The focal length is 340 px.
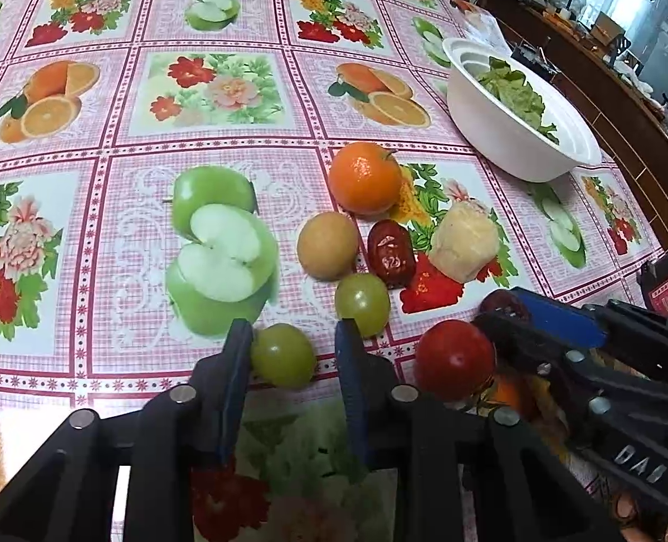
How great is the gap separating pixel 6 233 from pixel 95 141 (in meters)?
0.074

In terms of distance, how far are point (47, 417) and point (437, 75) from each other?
0.389m

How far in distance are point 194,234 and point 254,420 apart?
8.4cm

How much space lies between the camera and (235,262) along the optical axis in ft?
0.467

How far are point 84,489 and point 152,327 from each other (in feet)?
0.271

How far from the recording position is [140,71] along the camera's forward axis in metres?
0.181

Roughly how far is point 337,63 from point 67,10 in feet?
0.845

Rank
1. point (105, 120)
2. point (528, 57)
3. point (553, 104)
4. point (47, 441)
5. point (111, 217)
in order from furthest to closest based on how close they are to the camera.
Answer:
point (528, 57), point (553, 104), point (105, 120), point (111, 217), point (47, 441)

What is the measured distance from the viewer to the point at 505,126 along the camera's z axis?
18.3cm

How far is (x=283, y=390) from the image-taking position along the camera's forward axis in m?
0.124

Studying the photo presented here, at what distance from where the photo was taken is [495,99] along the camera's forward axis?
0.169 m

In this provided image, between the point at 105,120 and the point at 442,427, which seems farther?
the point at 105,120

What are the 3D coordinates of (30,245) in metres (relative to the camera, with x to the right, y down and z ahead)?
(-0.139, -0.008, 0.112)

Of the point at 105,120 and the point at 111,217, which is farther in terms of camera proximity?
the point at 105,120

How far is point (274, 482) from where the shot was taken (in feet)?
0.346

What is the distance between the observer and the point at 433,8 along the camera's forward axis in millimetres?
342

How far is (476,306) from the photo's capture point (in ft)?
0.551

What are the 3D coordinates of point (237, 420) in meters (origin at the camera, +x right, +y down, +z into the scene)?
(-0.024, 0.039, 0.081)

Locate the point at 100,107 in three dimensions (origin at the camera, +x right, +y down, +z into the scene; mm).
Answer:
(-144, -101, 159)

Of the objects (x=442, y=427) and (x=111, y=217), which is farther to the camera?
(x=111, y=217)

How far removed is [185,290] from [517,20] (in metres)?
1.292

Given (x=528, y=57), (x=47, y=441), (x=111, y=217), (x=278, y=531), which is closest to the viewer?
(x=47, y=441)

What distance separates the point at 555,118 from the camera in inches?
9.30
